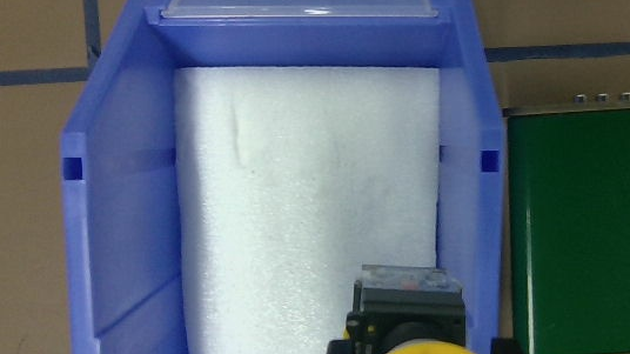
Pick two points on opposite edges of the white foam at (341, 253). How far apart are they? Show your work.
True size: about 16.5 cm
Opposite edges: (182, 253), (434, 253)
Apparent size = 434 - 182 = 252 px
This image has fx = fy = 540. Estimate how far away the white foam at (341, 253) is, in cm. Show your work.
Distance = focal length * true size / apparent size = 540 * 16.5 / 252 = 35.4 cm
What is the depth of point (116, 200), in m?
0.277
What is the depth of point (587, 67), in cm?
39.2
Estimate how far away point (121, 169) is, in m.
0.284
